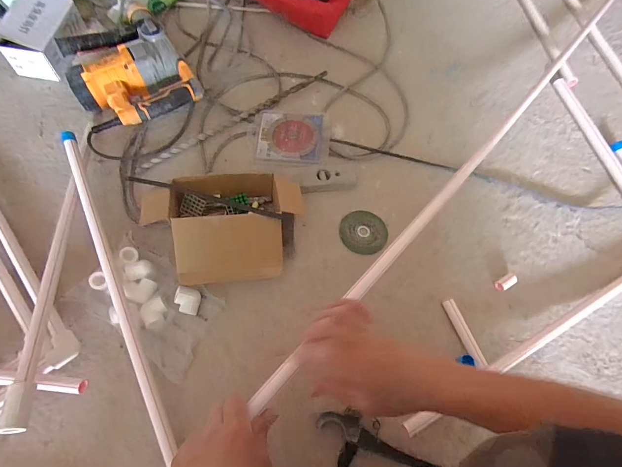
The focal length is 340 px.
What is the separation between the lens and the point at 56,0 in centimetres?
76.9

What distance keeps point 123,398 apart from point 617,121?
3.980 feet

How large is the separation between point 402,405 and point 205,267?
358 millimetres

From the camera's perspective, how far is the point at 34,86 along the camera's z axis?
0.76 metres

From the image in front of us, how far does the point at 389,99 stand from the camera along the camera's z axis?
81.7 centimetres

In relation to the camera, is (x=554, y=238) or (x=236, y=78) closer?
(x=554, y=238)

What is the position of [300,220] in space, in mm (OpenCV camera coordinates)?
(-21, -24, 651)

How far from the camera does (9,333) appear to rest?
23.03 inches

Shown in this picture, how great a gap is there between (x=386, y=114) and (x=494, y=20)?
1.769ft

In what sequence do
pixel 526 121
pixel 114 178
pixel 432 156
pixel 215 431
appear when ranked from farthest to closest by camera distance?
pixel 526 121, pixel 432 156, pixel 114 178, pixel 215 431

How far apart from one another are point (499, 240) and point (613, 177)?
0.33 metres

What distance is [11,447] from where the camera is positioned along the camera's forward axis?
0.45 meters

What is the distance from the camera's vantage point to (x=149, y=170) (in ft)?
2.20

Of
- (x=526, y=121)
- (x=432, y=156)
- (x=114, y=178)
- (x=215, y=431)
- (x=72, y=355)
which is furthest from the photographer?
(x=526, y=121)

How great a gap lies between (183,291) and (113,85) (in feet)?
1.45

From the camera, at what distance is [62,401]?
49.6 cm

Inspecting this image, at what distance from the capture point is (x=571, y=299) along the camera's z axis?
642 mm

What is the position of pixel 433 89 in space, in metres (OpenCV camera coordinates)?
(0.309, -0.362, 0.884)

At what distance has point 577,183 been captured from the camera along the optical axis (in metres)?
0.76

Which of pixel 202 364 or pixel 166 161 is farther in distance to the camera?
pixel 166 161

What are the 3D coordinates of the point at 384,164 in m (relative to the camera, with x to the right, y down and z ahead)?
(0.155, -0.146, 0.734)

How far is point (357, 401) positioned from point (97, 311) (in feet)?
1.48

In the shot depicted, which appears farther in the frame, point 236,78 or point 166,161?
point 236,78
